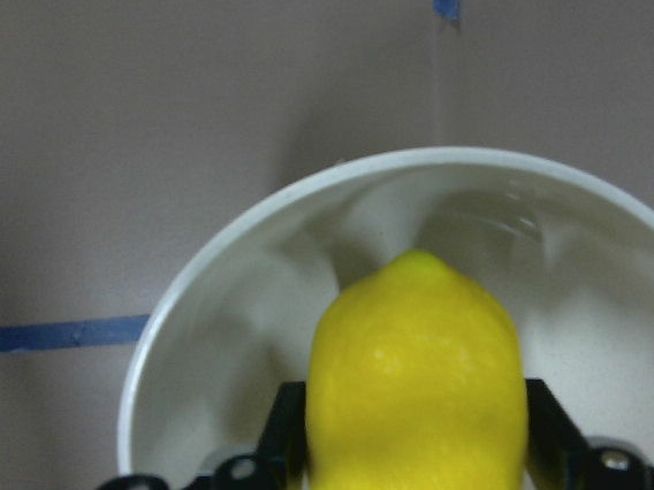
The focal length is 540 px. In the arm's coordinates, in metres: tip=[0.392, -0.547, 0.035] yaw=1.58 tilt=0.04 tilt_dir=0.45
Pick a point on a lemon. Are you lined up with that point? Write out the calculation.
Lemon: pixel (418, 398)
Spot straight below the gripper: (410, 406)
Gap right in the picture ≈ 0.000 m
Gap up in the picture ≈ 0.020 m
Picture right, in the arm's axes = (cos(yaw), sin(yaw)) = (cos(1.58), sin(1.58)) = (-0.009, 1.000)
Picture up, in the arm's axes = (-sin(yaw), cos(yaw)) = (-1.000, -0.009)
Move = gap right × picture right + gap up × picture up = 0.000 × (-0.009, 1.000) + 0.020 × (-1.000, -0.009) = (-0.020, 0.000) m
Goal = tip + move = (0.392, -0.547) + (-0.020, 0.000) = (0.372, -0.547) m
Distance to move = √((-0.020)² + 0.000²) = 0.02000 m
Lined up (within 0.02 m)? 0.02000 ≥ 0.02, so no
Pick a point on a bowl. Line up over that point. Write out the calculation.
Bowl: pixel (625, 318)
Spot straight below the gripper: (410, 406)
Gap right in the picture ≈ 0.080 m
Gap up in the picture ≈ 0.014 m
Picture right, in the arm's axes = (cos(yaw), sin(yaw)) = (cos(1.58), sin(1.58)) = (-0.009, 1.000)
Picture up, in the arm's axes = (-sin(yaw), cos(yaw)) = (-1.000, -0.009)
Move = gap right × picture right + gap up × picture up = 0.080 × (-0.009, 1.000) + 0.014 × (-1.000, -0.009) = (-0.015, 0.080) m
Goal = tip + move = (0.392, -0.547) + (-0.015, 0.080) = (0.377, -0.467) m
Distance to move = √((-0.015)² + 0.080²) = 0.081 m
Lined up already (within 0.02 m)? 0.081 ≥ 0.02, so no
